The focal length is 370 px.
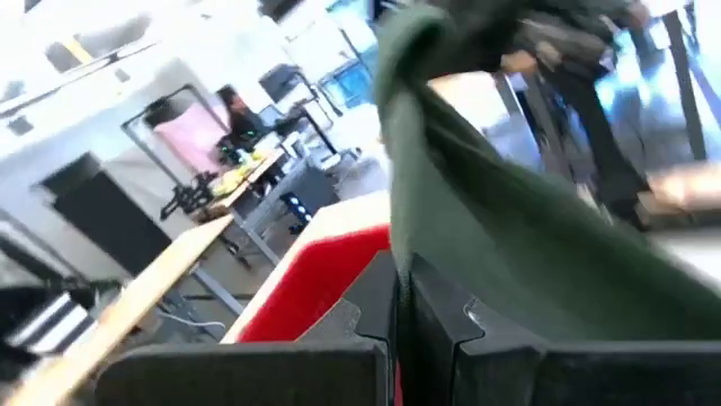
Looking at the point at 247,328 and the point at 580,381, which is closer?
the point at 580,381

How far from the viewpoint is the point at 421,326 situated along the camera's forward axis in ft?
0.255

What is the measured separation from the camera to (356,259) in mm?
928

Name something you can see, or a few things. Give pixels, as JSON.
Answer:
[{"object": "green garment", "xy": [411, 241]}]

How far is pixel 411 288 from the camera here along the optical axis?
0.281 feet

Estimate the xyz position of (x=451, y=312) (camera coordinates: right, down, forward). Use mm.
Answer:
(16, 20, 68)

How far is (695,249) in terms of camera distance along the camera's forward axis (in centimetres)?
60.6

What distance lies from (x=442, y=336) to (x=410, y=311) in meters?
0.023

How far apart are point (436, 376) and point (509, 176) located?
3.32 inches

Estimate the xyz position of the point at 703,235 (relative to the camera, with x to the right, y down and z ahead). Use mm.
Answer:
(580, 51, 617)

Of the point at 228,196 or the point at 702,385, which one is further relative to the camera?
the point at 228,196

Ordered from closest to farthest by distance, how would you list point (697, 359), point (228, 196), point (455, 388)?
point (697, 359)
point (455, 388)
point (228, 196)

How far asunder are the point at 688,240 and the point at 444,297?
77.5 centimetres

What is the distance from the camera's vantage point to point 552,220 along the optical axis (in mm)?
132

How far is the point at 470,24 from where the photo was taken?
23.2 centimetres

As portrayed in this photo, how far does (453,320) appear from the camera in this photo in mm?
65

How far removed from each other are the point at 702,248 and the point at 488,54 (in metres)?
0.614

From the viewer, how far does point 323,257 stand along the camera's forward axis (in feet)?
3.150
